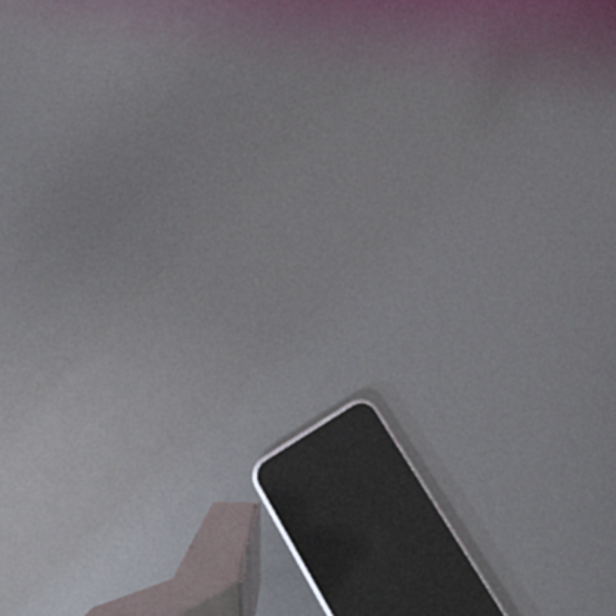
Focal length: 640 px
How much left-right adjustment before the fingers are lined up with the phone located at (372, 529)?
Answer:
Left by 10 mm
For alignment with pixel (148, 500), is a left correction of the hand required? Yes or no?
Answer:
Yes
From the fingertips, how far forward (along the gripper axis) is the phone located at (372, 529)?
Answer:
159 mm
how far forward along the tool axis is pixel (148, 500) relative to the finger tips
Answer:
164 mm
